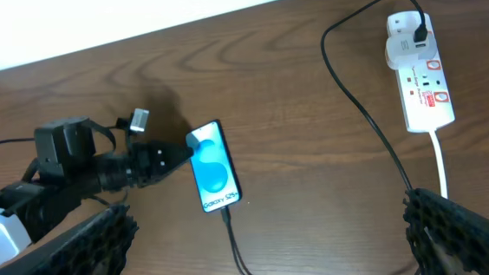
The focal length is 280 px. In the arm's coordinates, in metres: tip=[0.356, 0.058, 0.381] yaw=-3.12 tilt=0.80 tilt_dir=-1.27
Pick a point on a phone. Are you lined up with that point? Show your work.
Phone: pixel (218, 187)
Where the gripper would land if it went straight down: (328, 217)
Gap right in the image ≈ -0.189 m
Gap up in the image ≈ 0.049 m
Image right, in the arm's axes = (cos(yaw), sin(yaw)) = (cos(-3.12), sin(-3.12)) = (-1.000, -0.022)
Image up, in the arm's axes = (-sin(yaw), cos(yaw)) = (0.022, -1.000)
Move = gap right × image right + gap up × image up = -0.189 × (-1.000, -0.022) + 0.049 × (0.022, -1.000) = (0.190, -0.045) m
Target = tip + move = (0.356, 0.058) + (0.190, -0.045) = (0.546, 0.013) m
Distance to move = √(0.190² + (-0.045)²) = 0.195 m
Lined up (within 0.02 m)? 0.195 ≥ 0.02, so no
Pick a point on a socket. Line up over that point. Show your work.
Socket: pixel (420, 75)
Where the gripper would land if it went straight down: (328, 217)
Gap right in the image ≈ 0.160 m
Gap up in the image ≈ 0.211 m
Image right, in the arm's axes = (cos(yaw), sin(yaw)) = (cos(-3.12), sin(-3.12)) = (-1.000, -0.022)
Image up, in the arm's axes = (-sin(yaw), cos(yaw)) = (0.022, -1.000)
Move = gap right × image right + gap up × image up = 0.160 × (-1.000, -0.022) + 0.211 × (0.022, -1.000) = (-0.155, -0.215) m
Target = tip + move = (0.356, 0.058) + (-0.155, -0.215) = (0.201, -0.157) m
Distance to move = √((-0.155)² + (-0.215)²) = 0.265 m
Lined up to begin with (within 0.02 m)? 0.265 ≥ 0.02, so no
